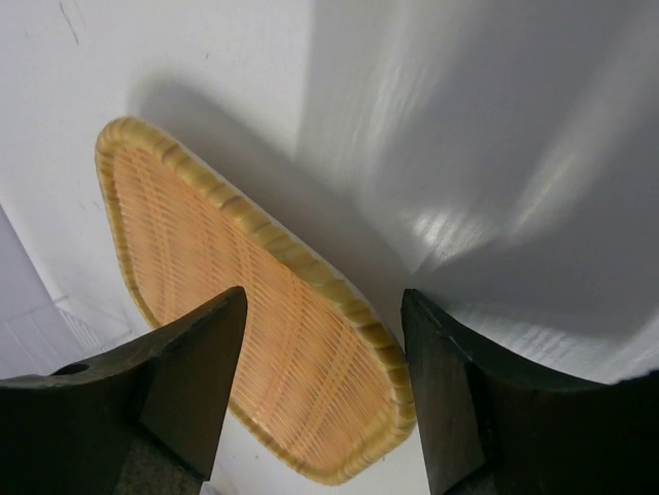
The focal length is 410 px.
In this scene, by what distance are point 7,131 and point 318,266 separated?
0.37 m

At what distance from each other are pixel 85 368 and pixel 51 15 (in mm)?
210

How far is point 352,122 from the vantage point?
123 mm

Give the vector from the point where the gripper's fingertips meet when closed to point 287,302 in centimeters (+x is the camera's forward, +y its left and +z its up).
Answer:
(2.7, 1.6, -0.6)

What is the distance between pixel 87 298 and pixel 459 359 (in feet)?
1.82

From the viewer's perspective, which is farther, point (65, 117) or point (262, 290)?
point (65, 117)

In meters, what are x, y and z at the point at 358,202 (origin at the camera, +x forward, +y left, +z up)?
(0.139, -0.007, 0.015)

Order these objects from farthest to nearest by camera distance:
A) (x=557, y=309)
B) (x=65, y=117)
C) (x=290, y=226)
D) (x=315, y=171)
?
(x=65, y=117) → (x=290, y=226) → (x=315, y=171) → (x=557, y=309)

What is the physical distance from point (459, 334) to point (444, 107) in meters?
0.06

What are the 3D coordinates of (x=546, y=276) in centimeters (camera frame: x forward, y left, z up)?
(11.0, -5.7, -0.8)

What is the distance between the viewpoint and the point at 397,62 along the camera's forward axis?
10.5 cm

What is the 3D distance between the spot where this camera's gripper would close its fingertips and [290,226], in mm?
37

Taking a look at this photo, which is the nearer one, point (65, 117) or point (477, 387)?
point (477, 387)

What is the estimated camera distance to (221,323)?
11.9 centimetres

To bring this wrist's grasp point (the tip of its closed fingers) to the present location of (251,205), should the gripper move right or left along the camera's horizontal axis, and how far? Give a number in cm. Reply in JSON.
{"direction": "left", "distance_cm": 2.6}

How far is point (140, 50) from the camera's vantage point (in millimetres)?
170

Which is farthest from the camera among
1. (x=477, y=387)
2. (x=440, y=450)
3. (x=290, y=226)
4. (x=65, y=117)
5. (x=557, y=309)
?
(x=65, y=117)

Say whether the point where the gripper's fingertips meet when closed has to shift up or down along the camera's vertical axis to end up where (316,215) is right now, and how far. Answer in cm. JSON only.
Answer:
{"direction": "up", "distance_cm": 3.0}

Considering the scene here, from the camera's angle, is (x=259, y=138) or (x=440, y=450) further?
(x=259, y=138)

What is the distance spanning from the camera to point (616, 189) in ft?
0.29

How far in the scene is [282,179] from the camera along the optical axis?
0.16 meters

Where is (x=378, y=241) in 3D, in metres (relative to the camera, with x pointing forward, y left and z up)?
(0.143, -0.014, 0.001)

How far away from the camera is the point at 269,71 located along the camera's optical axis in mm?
134

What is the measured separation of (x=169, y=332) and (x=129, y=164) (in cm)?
13.1

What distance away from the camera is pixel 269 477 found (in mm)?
411

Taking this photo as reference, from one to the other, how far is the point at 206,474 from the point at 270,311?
0.297ft

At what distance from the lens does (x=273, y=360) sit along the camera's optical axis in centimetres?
21.1
